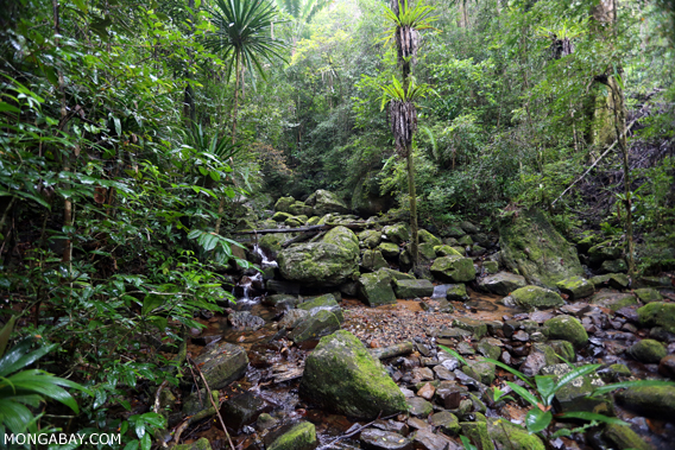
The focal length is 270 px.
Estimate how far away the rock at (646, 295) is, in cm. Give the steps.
Edges: (633, 290), (662, 299)
True size ≈ 29.1 cm
Size in pixels = √((662 - 633)² + (299 - 290)²) = 30 px
Depth = focal length · true size / size in pixels = 270 · 29.1 / 30 = 261.9 cm
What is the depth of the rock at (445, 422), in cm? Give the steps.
Edges: (431, 415), (460, 431)
True size ≈ 26.2 cm
Size in pixels = √((460 - 431)² + (431 - 415)²) = 33 px
Depth = focal length · true size / size in pixels = 270 · 26.2 / 33 = 214.4 cm
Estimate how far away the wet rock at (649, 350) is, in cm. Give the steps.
Edges: (626, 350), (667, 350)
True size ≈ 26.4 cm
Size in pixels = 667 - 626 = 41 px
Depth = focal length · true size / size in pixels = 270 · 26.4 / 41 = 173.9 cm
